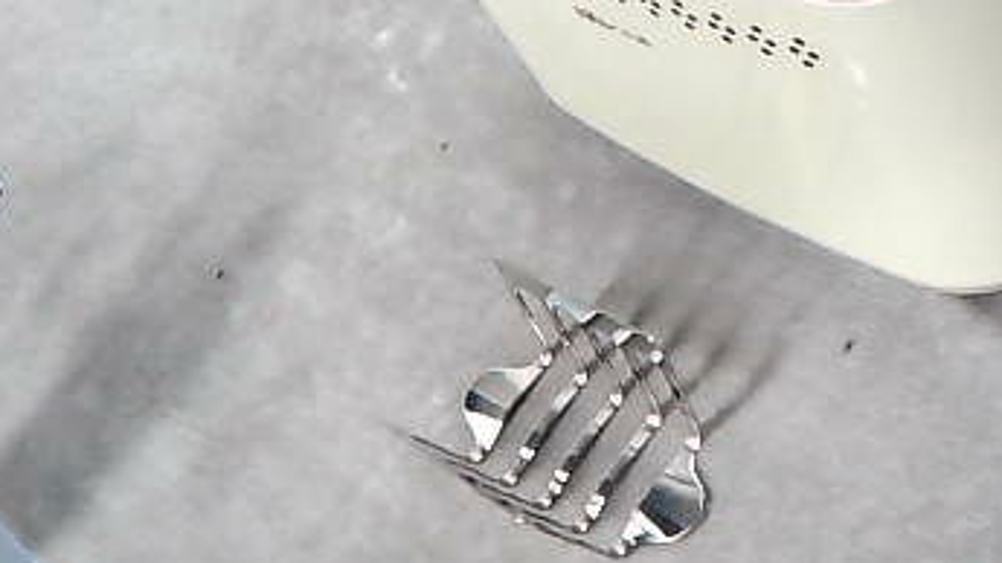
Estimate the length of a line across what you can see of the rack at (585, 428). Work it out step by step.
Actual span: about 8.5 cm
Opposite edges: (531, 525), (642, 331)
Span in pixels = sqrt((642 - 531)^2 + (525 - 331)^2) = 224 px
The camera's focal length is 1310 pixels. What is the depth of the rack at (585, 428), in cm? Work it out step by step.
Distance = focal length * actual span / span in pixels = 1310 * 8.5 / 224 = 49.7 cm
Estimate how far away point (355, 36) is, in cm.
62.9
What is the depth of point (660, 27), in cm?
37.7
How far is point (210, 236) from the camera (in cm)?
61.7
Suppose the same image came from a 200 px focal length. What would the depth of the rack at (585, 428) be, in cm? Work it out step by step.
Distance = focal length * actual span / span in pixels = 200 * 8.5 / 224 = 7.6 cm
